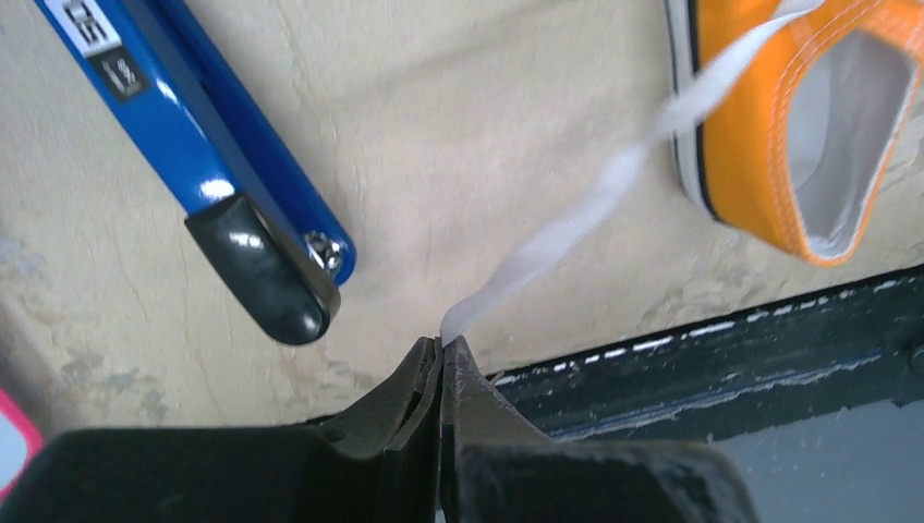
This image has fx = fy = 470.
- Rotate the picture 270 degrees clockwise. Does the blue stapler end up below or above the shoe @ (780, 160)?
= below
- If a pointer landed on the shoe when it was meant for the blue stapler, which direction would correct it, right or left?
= left
